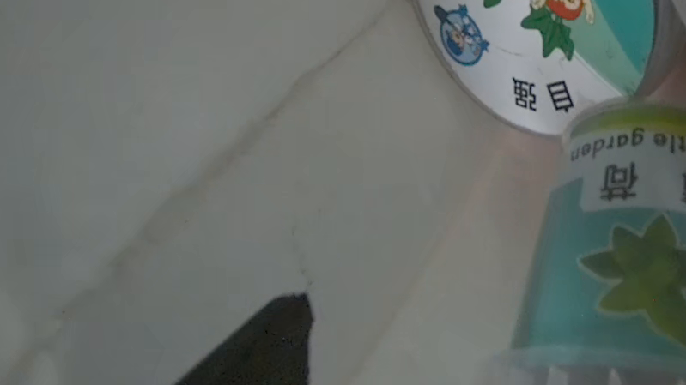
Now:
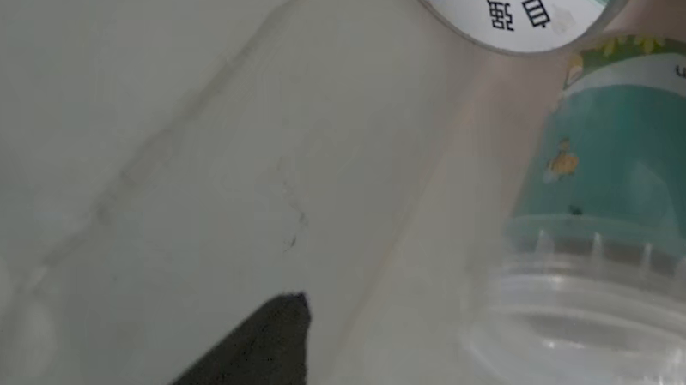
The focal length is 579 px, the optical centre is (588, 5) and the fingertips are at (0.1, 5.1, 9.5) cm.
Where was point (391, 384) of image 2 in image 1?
out of view
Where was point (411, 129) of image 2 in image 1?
[428, 198]
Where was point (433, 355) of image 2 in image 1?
out of view
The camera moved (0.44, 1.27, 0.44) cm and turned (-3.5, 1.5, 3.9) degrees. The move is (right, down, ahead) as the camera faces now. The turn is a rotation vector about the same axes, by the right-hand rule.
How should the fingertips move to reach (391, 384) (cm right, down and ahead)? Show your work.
In image 1: out of view, so can't triangulate
Depth ≈ 12.9 cm
Right of the camera ≈ -4.4 cm
Down from the camera ≈ 7.9 cm
From the fingertips = (right, down, depth) - fingertips = (-4.4, 7.9, 12.9) - (0.1, 5.1, 9.5) = (-4.5, 2.8, 3.4) cm
If I closed now, would that point be between the fingertips? no
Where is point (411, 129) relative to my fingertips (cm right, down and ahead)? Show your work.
In image 1: (428, 198)
Lens distortion: small, but non-square pixels can throw off triangulation
Depth ≈ 16.1 cm
Right of the camera ≈ -4.9 cm
Down from the camera ≈ 3.2 cm
From the fingertips = (right, down, depth) - fingertips = (-4.9, 3.2, 16.1) - (0.1, 5.1, 9.5) = (-5.0, -1.9, 6.6) cm
If I closed now, would that point be between the fingertips? no
